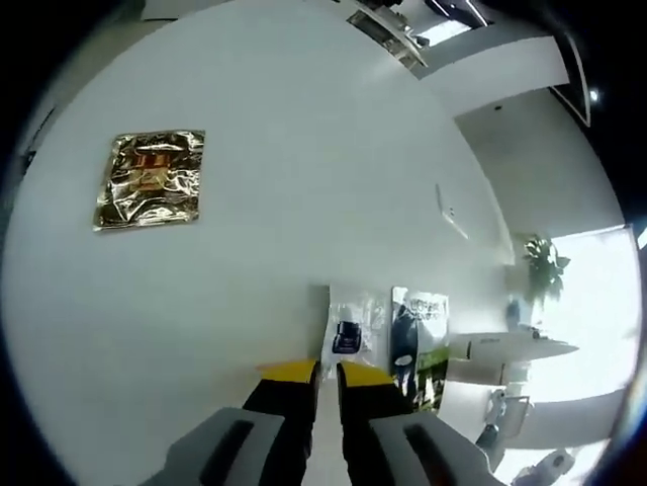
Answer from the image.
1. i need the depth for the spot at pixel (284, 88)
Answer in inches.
5.6in.
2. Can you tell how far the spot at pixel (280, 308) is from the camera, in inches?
4.7in.
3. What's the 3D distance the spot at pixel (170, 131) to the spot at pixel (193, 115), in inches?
0.8in.
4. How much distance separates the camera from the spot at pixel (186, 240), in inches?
3.6in.
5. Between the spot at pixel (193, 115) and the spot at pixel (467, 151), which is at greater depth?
The spot at pixel (467, 151).
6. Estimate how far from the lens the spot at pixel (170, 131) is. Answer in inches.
3.3in.
